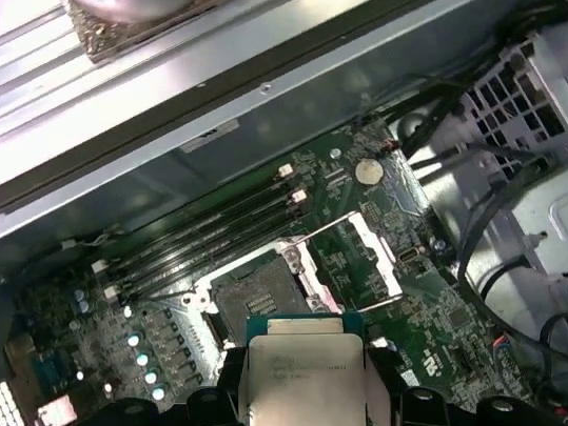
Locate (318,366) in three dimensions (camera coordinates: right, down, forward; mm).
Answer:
(13, 57, 155)

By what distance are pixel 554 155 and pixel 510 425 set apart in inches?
8.11

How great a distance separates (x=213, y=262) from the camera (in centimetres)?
30.4

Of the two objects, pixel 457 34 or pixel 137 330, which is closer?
pixel 457 34

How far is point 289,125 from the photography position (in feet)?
0.820

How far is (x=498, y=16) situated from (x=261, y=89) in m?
0.170

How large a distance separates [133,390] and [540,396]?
0.940 feet

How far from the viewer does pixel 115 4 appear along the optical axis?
1.041 ft

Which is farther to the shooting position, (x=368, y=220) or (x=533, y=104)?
(x=368, y=220)

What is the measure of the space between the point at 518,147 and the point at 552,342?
0.491ft

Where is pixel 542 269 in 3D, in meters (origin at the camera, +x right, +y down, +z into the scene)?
(0.139, 0.031, 0.225)

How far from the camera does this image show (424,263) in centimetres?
30.2

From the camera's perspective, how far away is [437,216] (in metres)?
0.318

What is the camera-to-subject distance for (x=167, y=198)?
280 millimetres

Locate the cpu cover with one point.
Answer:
(376,254)

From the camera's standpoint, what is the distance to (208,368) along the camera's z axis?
0.981ft

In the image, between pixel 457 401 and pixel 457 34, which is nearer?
pixel 457 34

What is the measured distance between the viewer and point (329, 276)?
11.94 inches
